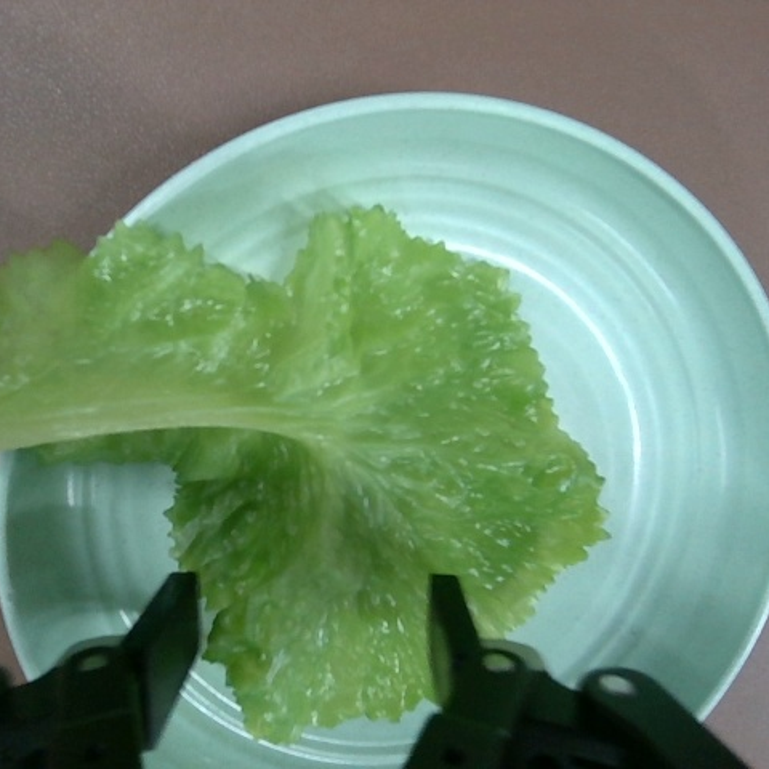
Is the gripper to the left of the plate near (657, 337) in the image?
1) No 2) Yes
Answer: 2) Yes
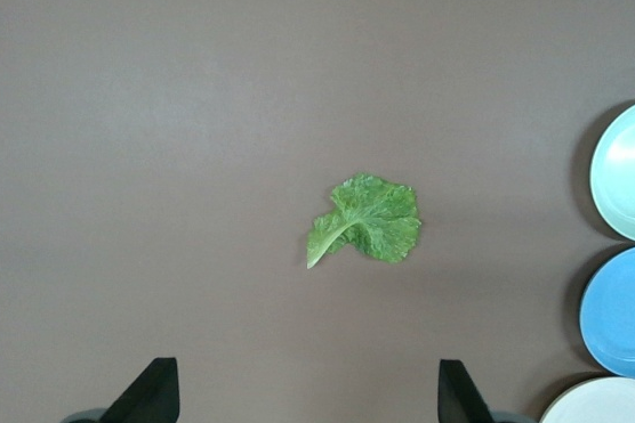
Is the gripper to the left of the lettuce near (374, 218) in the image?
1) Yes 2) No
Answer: 1) Yes
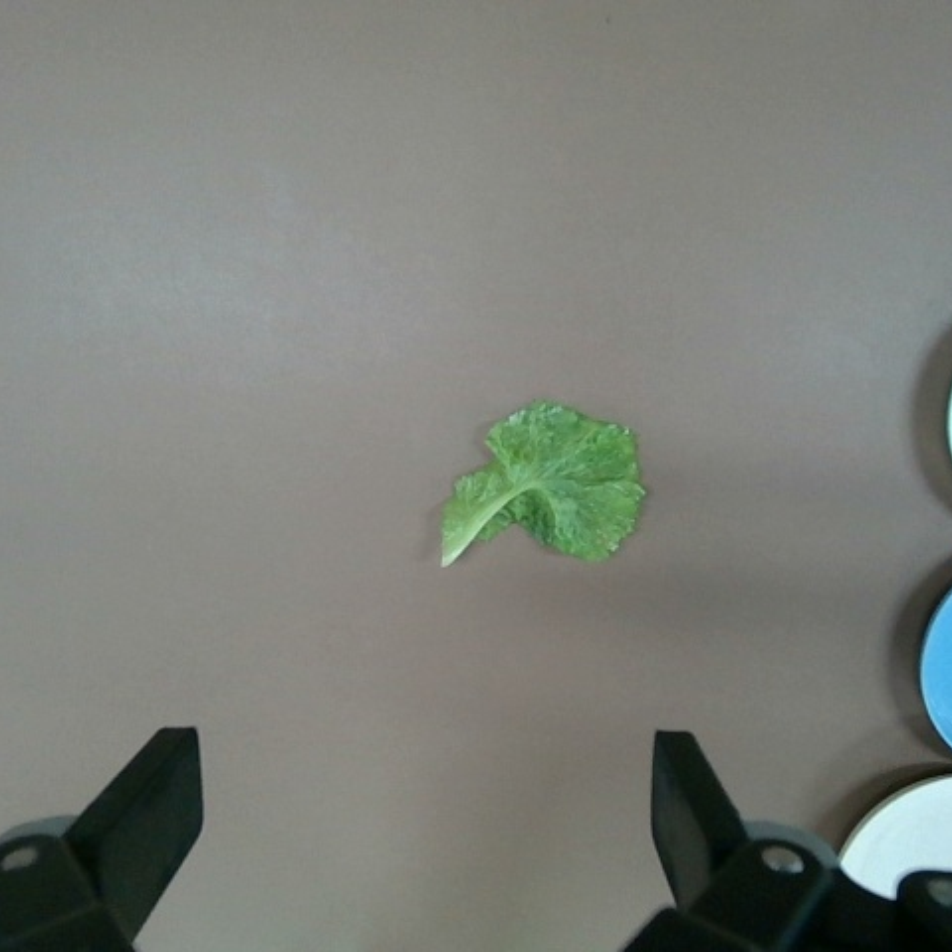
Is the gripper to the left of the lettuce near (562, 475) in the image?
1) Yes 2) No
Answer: 1) Yes
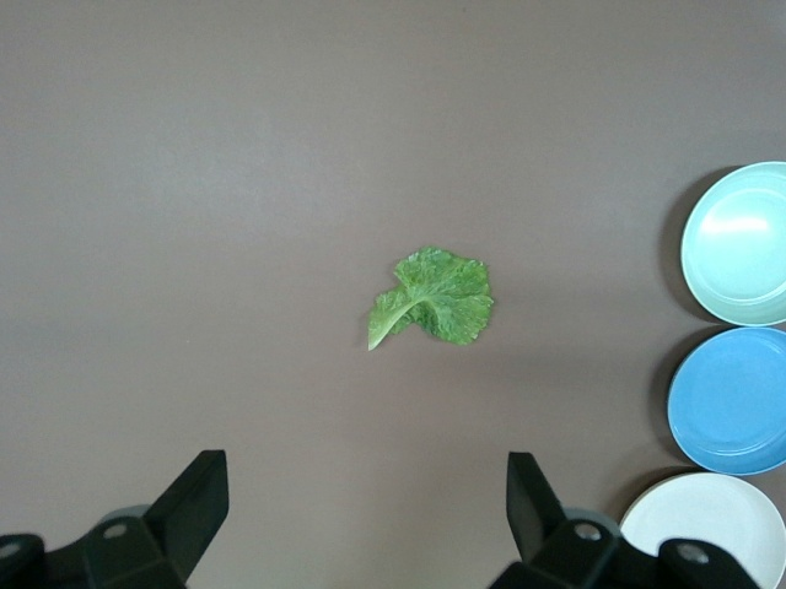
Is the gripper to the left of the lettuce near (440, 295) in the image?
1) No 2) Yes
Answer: 2) Yes
